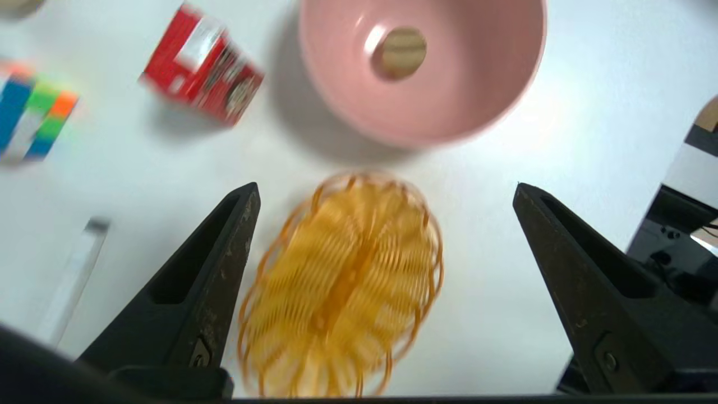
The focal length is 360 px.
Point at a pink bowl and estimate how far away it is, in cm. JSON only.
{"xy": [424, 110], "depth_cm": 27.8}
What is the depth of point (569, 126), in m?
0.294
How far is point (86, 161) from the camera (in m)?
0.296
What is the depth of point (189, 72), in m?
0.204
